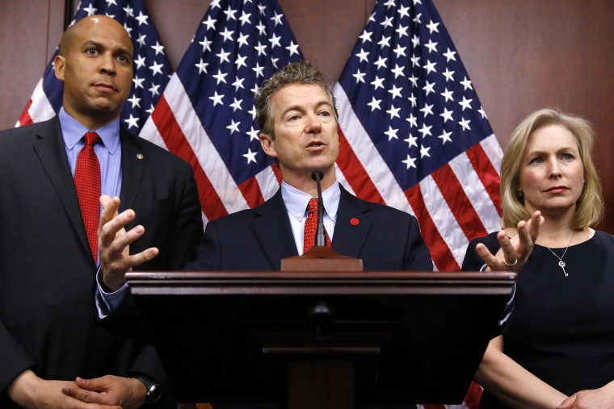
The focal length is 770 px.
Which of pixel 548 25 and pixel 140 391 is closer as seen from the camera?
pixel 140 391

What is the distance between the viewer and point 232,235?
2.45 metres

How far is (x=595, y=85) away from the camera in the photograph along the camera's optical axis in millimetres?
3506

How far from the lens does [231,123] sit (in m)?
3.35

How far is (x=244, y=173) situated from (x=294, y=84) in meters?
0.68

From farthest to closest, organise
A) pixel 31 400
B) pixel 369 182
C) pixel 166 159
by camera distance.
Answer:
pixel 369 182, pixel 166 159, pixel 31 400

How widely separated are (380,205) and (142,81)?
1384 millimetres

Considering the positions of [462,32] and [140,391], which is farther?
[462,32]

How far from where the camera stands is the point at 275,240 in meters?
2.41

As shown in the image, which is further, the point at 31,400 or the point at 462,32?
the point at 462,32

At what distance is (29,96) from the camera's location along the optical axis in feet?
11.3

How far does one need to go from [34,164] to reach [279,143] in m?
0.82

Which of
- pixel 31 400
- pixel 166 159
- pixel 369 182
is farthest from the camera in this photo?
pixel 369 182

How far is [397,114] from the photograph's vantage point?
3.36m

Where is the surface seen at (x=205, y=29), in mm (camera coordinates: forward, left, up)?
(3385, 446, 770)

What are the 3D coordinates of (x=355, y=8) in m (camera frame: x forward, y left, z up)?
(3.58, -0.22, 0.91)

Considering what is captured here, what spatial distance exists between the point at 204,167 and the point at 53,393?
1352 mm

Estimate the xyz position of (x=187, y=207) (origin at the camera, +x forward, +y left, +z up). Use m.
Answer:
(2.76, 0.43, -0.01)

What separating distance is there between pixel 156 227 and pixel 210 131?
837mm

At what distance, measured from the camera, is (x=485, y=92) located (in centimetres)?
349

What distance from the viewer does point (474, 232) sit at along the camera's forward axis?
128 inches

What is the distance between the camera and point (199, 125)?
10.9ft

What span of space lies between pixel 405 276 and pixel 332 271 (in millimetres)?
133
